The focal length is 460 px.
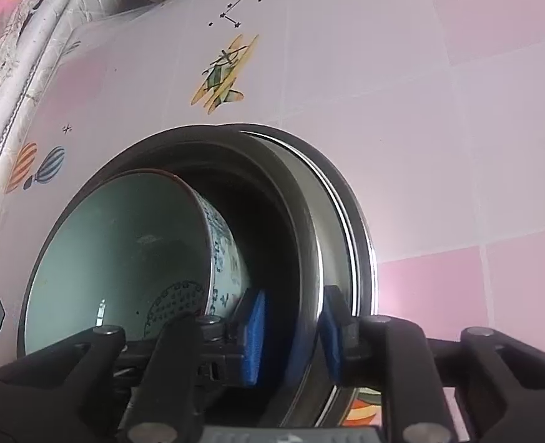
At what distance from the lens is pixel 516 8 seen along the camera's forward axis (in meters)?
0.215

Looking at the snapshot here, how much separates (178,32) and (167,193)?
269mm

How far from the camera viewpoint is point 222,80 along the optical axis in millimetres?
319

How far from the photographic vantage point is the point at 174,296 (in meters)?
0.197

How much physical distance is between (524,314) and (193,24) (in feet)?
1.137

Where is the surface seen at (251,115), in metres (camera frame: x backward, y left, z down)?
(-0.287, 0.013, -0.066)

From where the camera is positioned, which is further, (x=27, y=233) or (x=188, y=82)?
(x=27, y=233)

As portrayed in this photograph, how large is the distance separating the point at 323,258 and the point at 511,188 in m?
0.098

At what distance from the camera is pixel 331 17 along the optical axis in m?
0.289

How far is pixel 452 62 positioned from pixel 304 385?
18.3 cm

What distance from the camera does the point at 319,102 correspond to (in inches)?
10.25

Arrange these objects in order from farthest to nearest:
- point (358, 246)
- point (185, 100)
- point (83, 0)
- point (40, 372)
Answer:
point (83, 0) → point (185, 100) → point (358, 246) → point (40, 372)

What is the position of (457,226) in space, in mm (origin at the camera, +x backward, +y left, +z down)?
(-188, -78, 3)

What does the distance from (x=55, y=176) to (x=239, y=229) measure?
11.71 inches

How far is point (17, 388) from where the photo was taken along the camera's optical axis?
64mm

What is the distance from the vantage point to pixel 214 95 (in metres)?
0.315

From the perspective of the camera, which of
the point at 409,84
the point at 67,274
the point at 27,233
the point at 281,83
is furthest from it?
the point at 27,233

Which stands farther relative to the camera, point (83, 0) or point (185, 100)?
point (83, 0)

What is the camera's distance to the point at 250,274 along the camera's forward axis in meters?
0.149

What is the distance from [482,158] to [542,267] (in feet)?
0.193

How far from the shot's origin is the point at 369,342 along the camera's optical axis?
9.8 cm

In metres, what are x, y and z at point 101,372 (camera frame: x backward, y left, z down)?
(-0.077, 0.031, 0.027)

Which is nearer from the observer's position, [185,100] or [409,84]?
[409,84]
